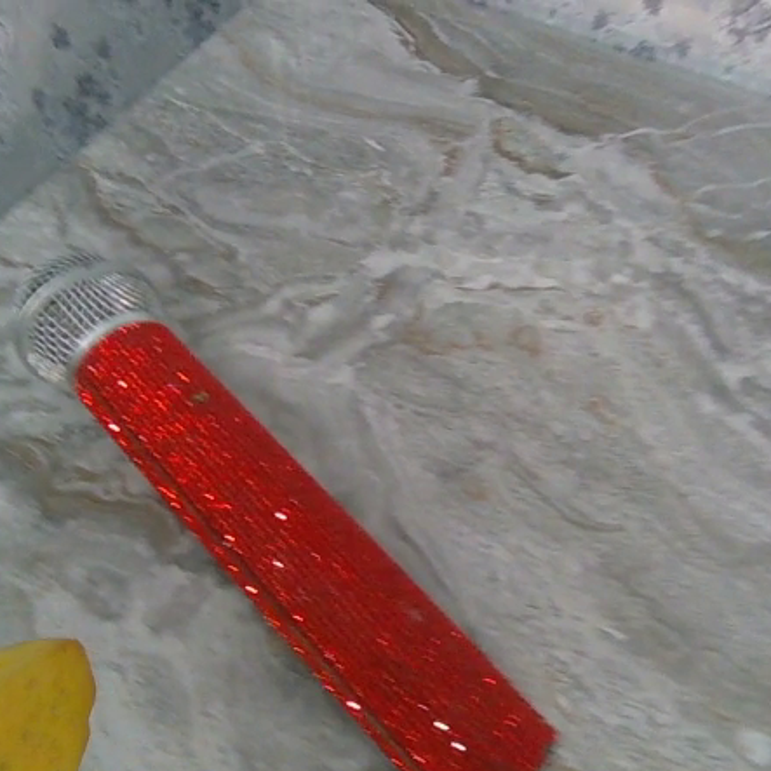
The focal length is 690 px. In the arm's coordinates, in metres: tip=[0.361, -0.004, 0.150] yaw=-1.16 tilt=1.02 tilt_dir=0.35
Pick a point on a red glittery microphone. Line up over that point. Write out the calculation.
Red glittery microphone: pixel (380, 644)
Where the gripper would land: (387, 762)
Gap right in the picture ≈ -0.004 m
Gap up in the picture ≈ 0.028 m
Picture right, in the arm's axes = (cos(yaw), sin(yaw)) = (cos(-1.16), sin(-1.16)) = (0.399, -0.917)
Picture up, in the arm's axes = (-sin(yaw), cos(yaw)) = (0.917, 0.399)
Move = gap right · picture right + gap up · picture up = -0.004 · (0.399, -0.917) + 0.028 · (0.917, 0.399) = (0.024, 0.015) m
New position = tip + move = (0.361, -0.004) + (0.024, 0.015) = (0.385, 0.011) m
Distance to move = √(0.024² + 0.015²) = 0.028 m
Lined up already (within 0.02 m)? 0.028 ≥ 0.02, so no
